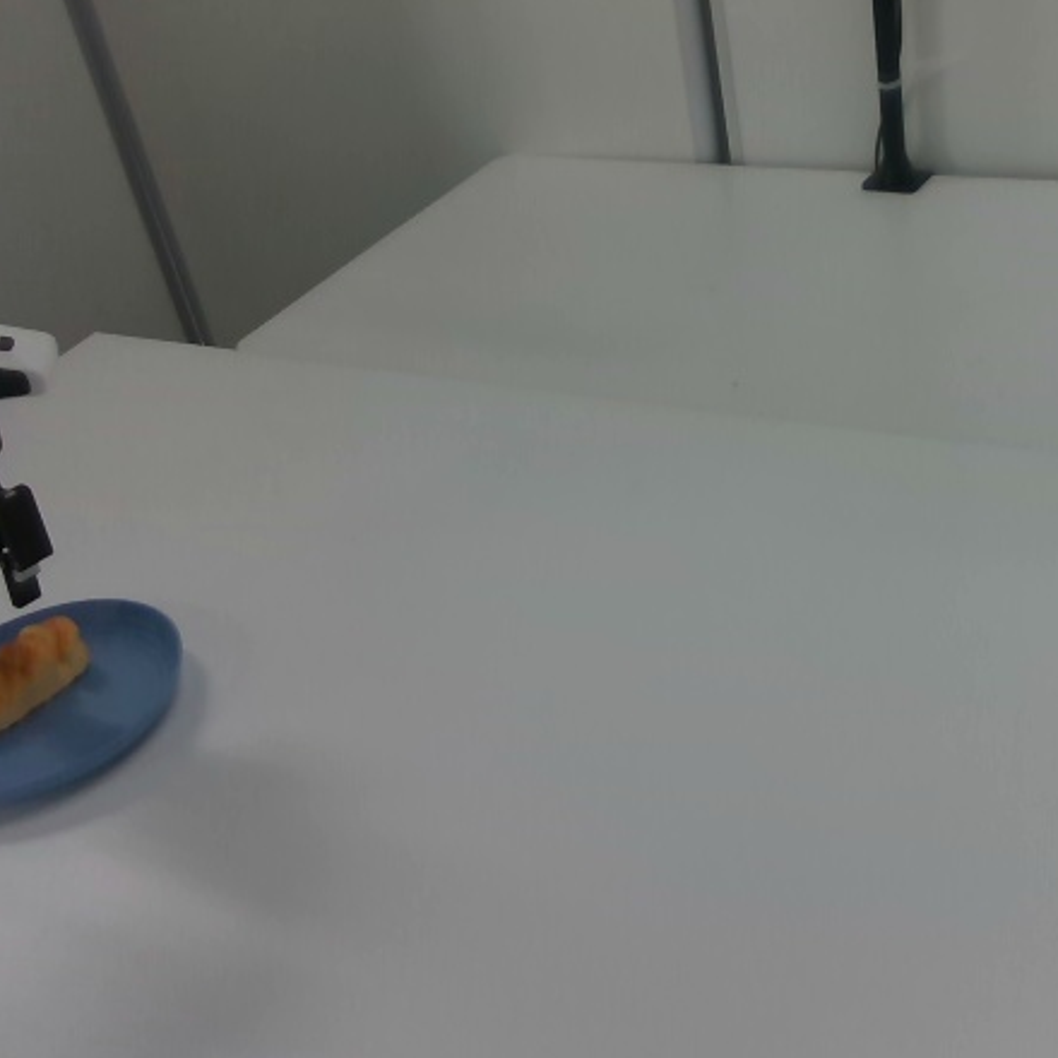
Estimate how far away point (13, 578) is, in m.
1.095
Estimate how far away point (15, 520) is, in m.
1.060
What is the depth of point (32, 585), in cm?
110.4
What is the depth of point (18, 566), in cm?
107.1
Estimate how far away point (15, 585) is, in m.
1.099
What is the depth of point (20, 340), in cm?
105.1
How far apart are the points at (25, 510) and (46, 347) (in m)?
0.120
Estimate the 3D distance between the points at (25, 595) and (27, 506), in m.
0.080
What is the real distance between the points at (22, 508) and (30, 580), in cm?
6.8
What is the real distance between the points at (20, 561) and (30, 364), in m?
0.149
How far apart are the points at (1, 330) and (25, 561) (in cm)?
16.9
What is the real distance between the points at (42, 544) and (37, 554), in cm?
0.8
